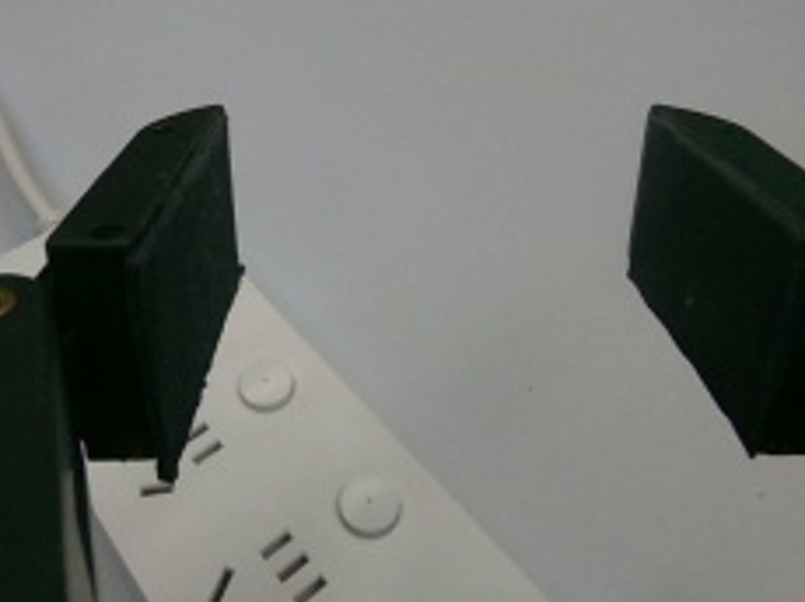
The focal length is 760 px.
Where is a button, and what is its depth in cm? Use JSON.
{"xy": [372, 502], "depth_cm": 17.8}
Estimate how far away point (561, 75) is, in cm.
36.4
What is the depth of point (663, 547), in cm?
20.6
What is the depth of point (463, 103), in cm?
34.6
